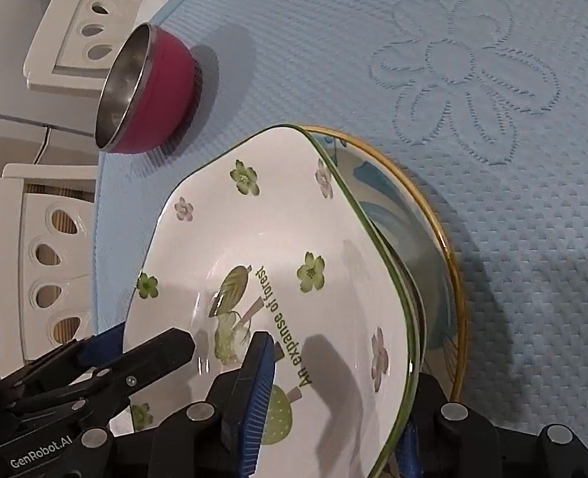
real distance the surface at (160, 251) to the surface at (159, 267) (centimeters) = 0.9
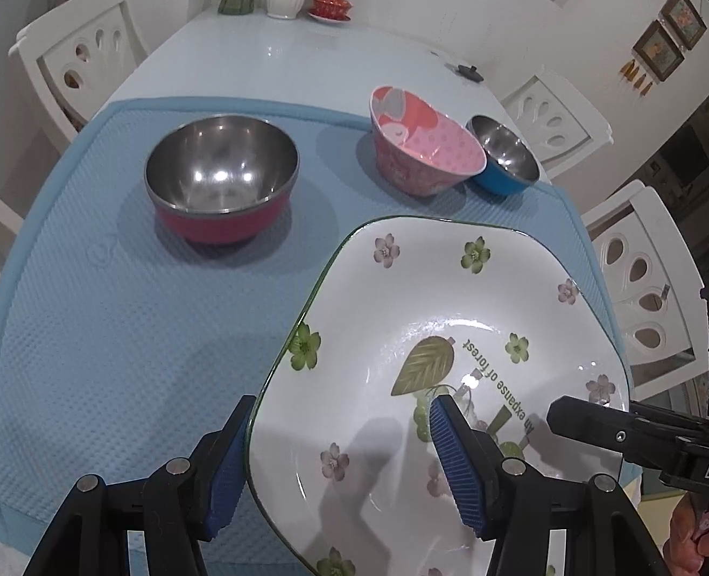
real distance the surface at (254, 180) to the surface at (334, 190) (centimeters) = 7.9
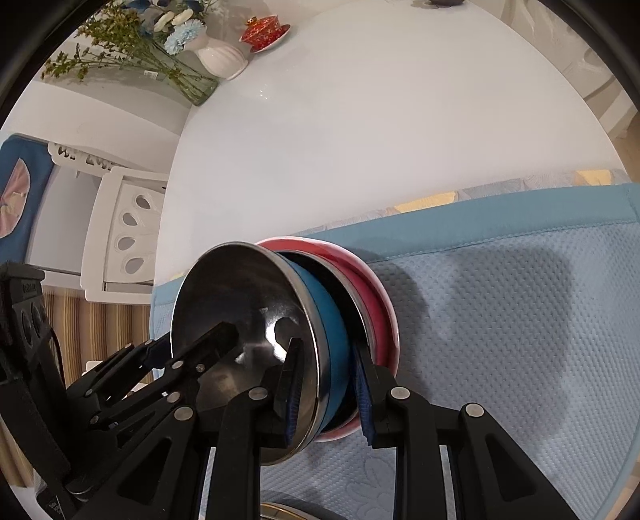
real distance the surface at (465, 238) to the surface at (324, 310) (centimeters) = 10.3
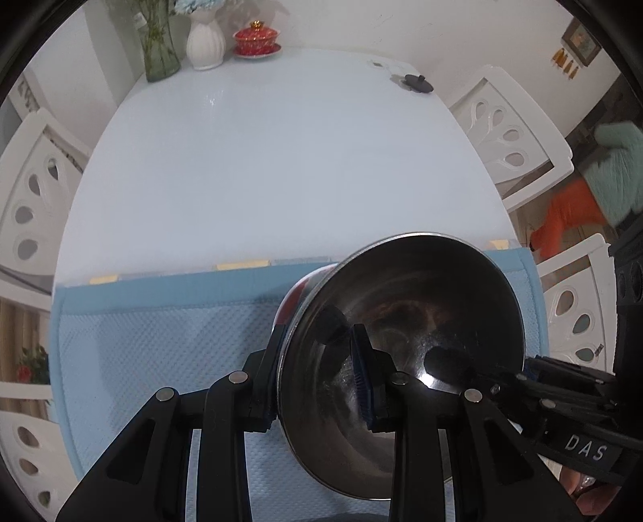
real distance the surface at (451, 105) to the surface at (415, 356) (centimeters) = 59.8
